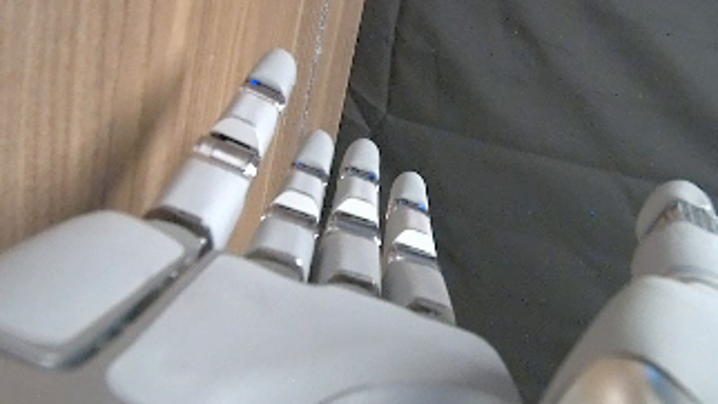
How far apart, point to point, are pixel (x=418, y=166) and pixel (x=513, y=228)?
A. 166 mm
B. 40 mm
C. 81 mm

A

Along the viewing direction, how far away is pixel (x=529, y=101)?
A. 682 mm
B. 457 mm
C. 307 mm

A

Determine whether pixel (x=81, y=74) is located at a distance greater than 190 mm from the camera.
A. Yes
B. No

B

